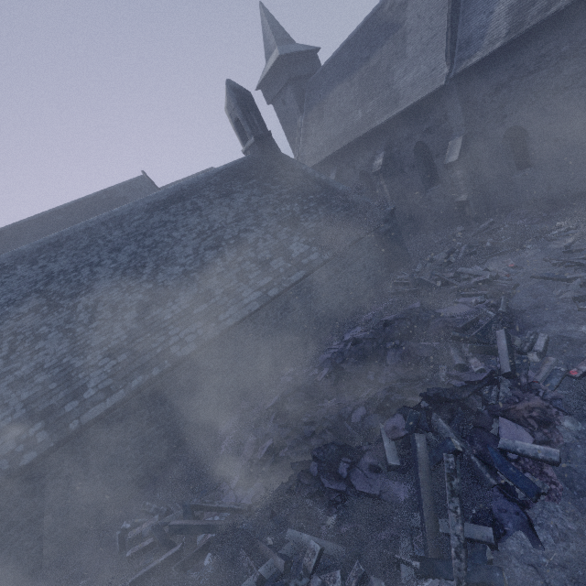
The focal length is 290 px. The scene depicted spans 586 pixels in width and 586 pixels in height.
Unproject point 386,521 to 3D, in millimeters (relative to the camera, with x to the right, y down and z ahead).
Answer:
(1635, 3981, 5105)

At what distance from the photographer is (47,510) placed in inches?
320

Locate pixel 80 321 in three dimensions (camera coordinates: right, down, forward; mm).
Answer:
(-7561, 1024, 10406)

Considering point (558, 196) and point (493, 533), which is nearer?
point (493, 533)

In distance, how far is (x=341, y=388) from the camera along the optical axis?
8.52 metres

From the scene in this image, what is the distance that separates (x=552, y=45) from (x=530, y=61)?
70 centimetres

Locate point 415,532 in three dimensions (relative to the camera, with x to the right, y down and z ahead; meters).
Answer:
(2.00, 3.91, 4.79)

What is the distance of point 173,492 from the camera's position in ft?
26.4

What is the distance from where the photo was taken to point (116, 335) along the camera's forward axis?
1012cm

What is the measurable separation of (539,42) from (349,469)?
52.3 feet

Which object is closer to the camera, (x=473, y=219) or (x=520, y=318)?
(x=520, y=318)

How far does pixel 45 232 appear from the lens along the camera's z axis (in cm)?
2195

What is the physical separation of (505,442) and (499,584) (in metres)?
2.25

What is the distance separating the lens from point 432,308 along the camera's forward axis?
10320mm

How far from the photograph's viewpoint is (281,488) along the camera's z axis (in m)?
6.52

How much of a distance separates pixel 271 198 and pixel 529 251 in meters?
11.4

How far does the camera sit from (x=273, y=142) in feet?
57.6

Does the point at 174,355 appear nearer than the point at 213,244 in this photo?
Yes

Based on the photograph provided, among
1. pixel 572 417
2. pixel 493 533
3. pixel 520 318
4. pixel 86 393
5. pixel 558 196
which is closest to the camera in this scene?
pixel 493 533

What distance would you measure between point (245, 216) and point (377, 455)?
11.5 meters

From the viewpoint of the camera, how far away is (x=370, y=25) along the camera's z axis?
704 inches

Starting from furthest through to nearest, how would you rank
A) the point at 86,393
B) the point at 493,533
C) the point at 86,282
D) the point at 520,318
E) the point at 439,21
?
the point at 439,21
the point at 86,282
the point at 86,393
the point at 520,318
the point at 493,533

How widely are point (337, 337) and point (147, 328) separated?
23.6 feet
